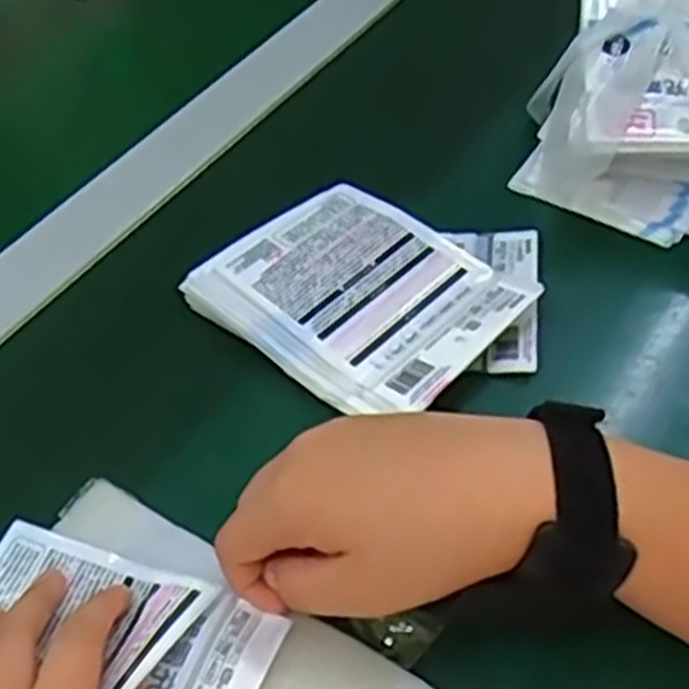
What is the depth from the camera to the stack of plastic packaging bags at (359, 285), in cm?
48.9
